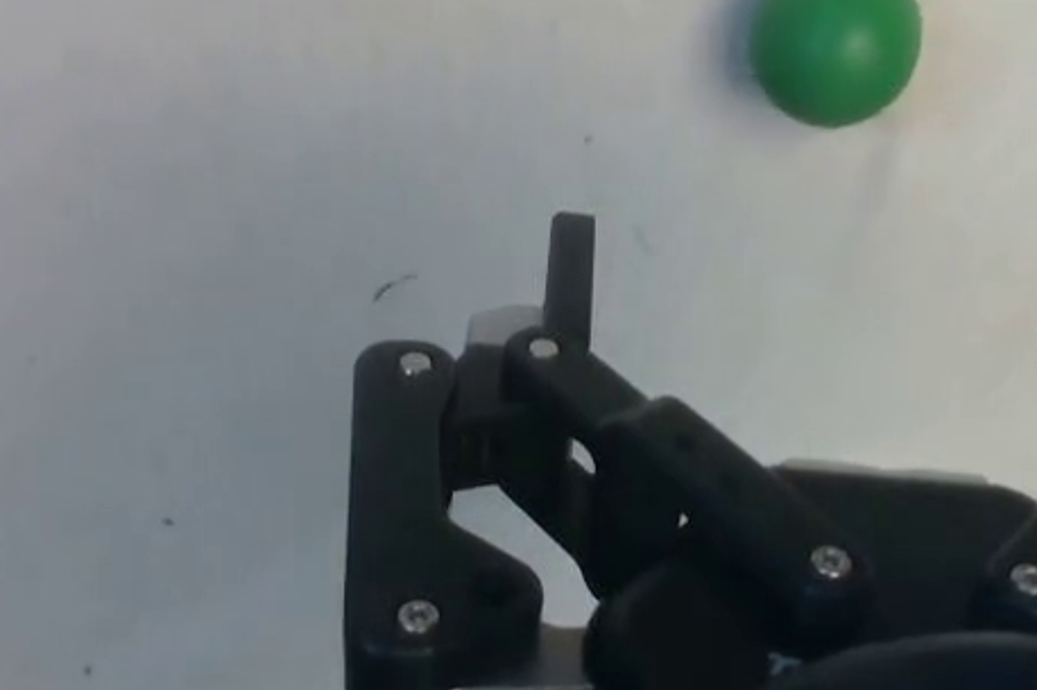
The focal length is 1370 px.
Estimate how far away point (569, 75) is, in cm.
38.4
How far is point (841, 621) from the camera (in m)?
0.134
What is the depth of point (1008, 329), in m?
0.430
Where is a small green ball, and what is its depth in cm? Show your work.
Location: (834, 32)
Edge pixels: (764, 0), (912, 74)
Apparent size = sqrt((912 - 764)**2 + (74 - 0)**2) = 165 px
Actual size ~ 4.1 cm
Distance = focal length * actual size / apparent size = 1370 * 4.1 / 165 = 34.0 cm
